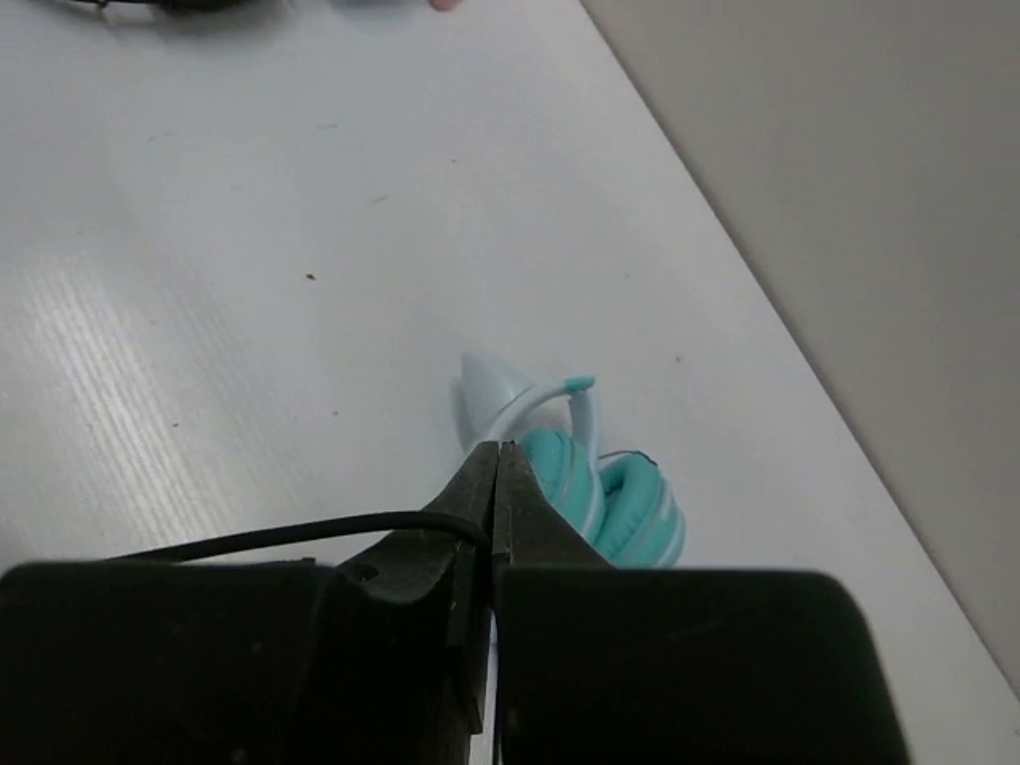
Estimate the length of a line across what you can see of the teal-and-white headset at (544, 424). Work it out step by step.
Physical size ≈ 16.7 cm
Opposite edges: (463, 361), (684, 534)
Size in pixels = √((684 - 463)² + (534 - 361)²) = 281 px
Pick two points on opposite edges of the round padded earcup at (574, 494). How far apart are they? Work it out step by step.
Physical size ≈ 6.4 cm
Opposite edges: (545, 429), (593, 535)
Size in pixels = √((593 - 545)² + (535 - 429)²) = 116 px
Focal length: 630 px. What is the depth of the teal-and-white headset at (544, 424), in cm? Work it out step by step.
Distance from the camera = focal length × physical size / size in pixels = 630 × 16.7 / 281 = 37.4 cm
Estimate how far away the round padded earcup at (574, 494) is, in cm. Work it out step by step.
Distance from the camera = focal length × physical size / size in pixels = 630 × 6.4 / 116 = 34.8 cm
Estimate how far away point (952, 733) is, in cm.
50.5
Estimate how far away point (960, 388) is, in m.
0.49
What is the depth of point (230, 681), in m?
0.03
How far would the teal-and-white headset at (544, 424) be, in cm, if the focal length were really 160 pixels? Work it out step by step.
Distance from the camera = focal length × physical size / size in pixels = 160 × 16.7 / 281 = 9.5 cm
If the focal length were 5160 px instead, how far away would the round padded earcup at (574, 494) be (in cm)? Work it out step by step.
Distance from the camera = focal length × physical size / size in pixels = 5160 × 6.4 / 116 = 284.7 cm
